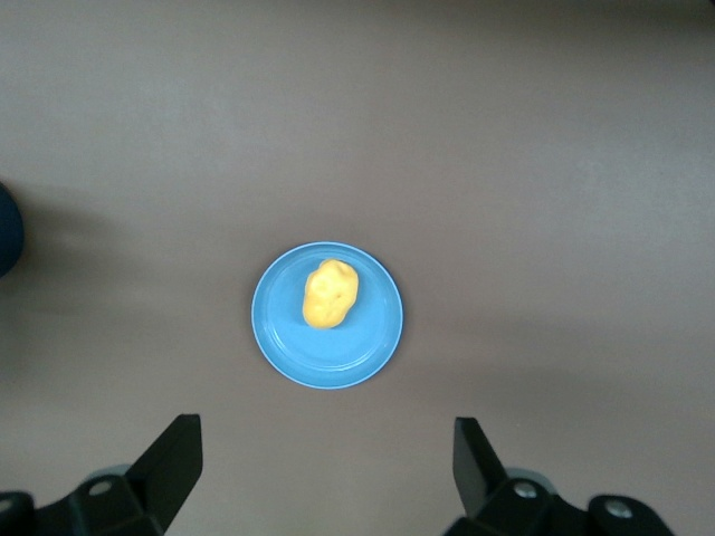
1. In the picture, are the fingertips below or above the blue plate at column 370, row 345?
below
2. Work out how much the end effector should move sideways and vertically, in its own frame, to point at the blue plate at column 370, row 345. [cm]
right by 2.9, down by 9.4
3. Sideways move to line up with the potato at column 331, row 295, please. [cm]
left by 2.1
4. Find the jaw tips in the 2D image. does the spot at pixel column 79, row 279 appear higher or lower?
higher
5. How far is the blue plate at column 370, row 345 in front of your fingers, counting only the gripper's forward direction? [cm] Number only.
42.2
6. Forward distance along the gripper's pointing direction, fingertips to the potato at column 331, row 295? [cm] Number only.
37.0
